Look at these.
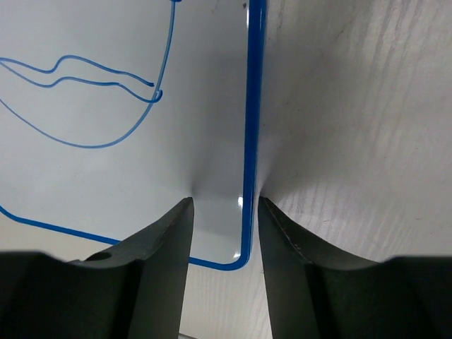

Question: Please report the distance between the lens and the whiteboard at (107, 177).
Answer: 17.1 cm.

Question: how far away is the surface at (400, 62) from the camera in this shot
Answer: 9.9 cm.

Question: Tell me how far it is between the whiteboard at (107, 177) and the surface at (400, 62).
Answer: 16.1 cm.

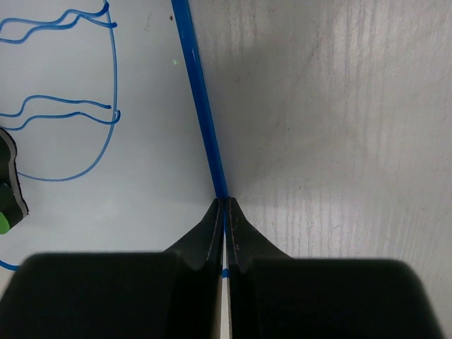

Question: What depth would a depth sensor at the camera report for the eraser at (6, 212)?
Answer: 17.2 cm.

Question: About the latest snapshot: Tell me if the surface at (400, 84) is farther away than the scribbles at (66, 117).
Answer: No.

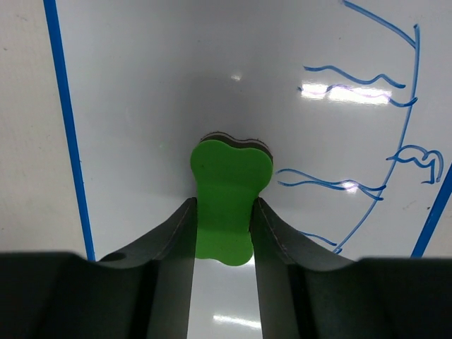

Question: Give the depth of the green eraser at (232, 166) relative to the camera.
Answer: 13.6 cm.

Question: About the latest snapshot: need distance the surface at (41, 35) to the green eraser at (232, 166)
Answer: 11.9 cm.

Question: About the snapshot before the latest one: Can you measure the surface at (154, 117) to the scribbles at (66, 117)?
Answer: 5.0 cm.

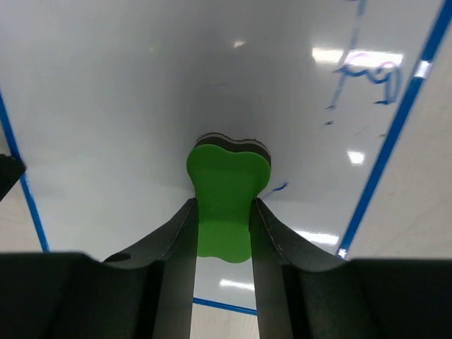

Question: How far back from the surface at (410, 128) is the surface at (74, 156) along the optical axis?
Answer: 3.6 cm.

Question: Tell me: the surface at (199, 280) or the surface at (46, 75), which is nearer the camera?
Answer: The surface at (46, 75).

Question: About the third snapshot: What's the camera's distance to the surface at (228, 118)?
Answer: 14.4 cm.

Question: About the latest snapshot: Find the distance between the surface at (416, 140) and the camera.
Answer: 13.1 cm.

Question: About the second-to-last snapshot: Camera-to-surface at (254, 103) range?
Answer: 13.9 cm.

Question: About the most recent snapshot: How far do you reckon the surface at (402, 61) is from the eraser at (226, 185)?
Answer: 9.5 cm.

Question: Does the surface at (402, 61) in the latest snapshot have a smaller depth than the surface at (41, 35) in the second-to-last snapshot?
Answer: Yes.

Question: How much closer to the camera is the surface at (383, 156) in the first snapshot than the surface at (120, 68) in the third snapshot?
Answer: 2.3 cm.

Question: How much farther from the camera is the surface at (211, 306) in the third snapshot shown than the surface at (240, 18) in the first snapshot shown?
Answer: 9.4 cm.

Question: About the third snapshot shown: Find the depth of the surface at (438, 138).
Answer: 13.4 cm.

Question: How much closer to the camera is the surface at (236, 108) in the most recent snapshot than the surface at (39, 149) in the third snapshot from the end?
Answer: 2.3 cm.

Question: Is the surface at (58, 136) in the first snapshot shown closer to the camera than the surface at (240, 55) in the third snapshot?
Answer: No.

